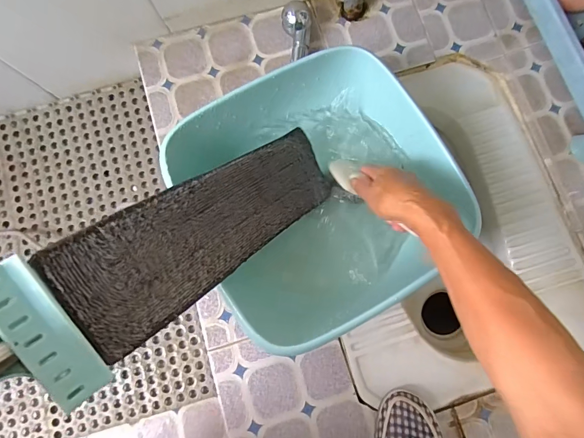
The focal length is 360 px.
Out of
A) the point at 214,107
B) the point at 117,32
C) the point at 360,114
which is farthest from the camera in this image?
the point at 117,32

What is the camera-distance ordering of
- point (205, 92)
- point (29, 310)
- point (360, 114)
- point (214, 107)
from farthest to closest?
point (205, 92), point (360, 114), point (214, 107), point (29, 310)

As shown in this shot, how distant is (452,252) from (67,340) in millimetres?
326

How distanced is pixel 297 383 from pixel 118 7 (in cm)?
66.2

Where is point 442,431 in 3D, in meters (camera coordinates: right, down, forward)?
(0.200, 0.281, 0.462)

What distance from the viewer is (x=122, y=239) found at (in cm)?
33.1

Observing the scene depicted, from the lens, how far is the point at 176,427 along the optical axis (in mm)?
604

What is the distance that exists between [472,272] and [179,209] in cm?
28.3

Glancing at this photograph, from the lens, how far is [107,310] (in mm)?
315

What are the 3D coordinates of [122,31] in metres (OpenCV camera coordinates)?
(-0.294, -0.328, 0.659)

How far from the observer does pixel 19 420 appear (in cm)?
62.9

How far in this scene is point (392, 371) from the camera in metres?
0.494

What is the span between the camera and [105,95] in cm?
69.7

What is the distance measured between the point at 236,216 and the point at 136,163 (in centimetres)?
36.0

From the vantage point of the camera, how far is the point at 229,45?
1.979 ft

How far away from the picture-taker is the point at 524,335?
0.873 ft

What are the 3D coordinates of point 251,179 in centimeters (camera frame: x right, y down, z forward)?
(-4.7, -4.7, 43.6)

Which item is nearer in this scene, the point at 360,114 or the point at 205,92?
the point at 360,114

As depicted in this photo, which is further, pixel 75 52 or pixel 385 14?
pixel 75 52

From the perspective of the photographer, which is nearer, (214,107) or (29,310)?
(29,310)

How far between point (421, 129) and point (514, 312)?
0.864 feet

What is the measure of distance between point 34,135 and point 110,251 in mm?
516

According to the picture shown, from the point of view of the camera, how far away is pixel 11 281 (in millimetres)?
278
